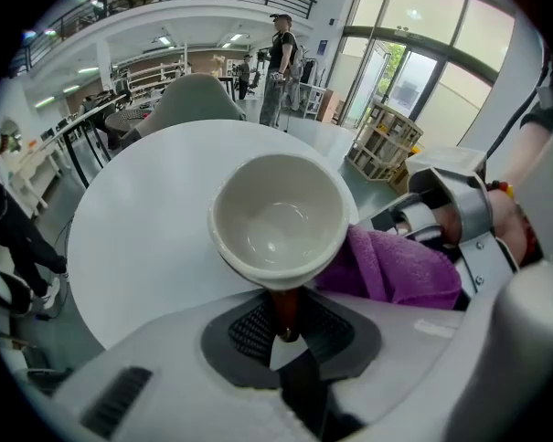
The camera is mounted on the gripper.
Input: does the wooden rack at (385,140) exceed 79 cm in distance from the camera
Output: Yes
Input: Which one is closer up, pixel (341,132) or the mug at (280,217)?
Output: mug at (280,217)
